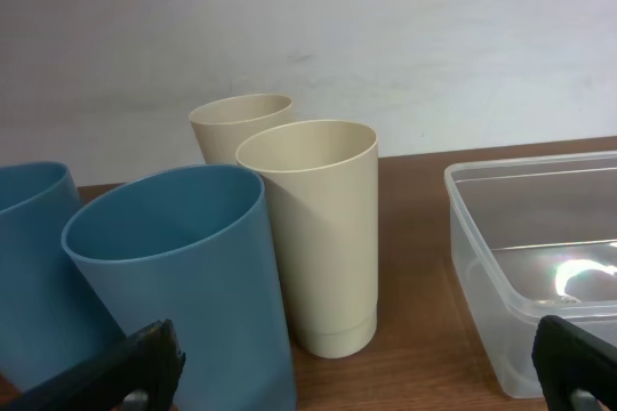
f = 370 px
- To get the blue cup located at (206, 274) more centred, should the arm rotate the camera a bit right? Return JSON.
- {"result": "no"}
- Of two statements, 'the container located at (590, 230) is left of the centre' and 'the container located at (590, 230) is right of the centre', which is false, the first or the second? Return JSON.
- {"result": "the first"}
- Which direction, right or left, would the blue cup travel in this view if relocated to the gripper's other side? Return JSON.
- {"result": "right"}
